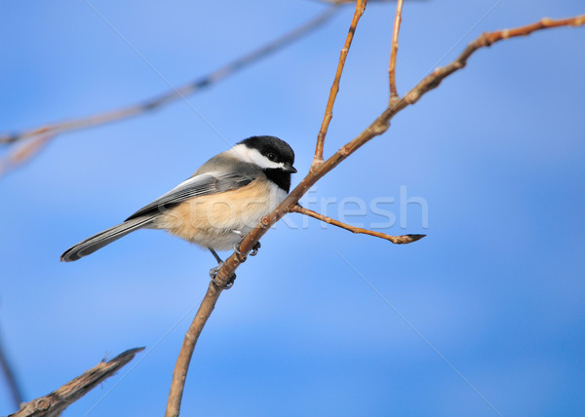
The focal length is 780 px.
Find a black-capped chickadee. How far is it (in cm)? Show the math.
Location: (213, 199)
Edge pixels: (60, 259), (292, 162)
Size in the image = √((292 − 60)² + (259 − 162)²) = 251 px
Physical size ≈ 13.8 cm
Distance from the camera = focal length × physical size ÷ size in the image = 780 × 13.8 ÷ 251 = 42.9 cm
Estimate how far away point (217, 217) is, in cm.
41.5
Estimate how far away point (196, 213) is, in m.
0.421
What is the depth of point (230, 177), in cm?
43.3
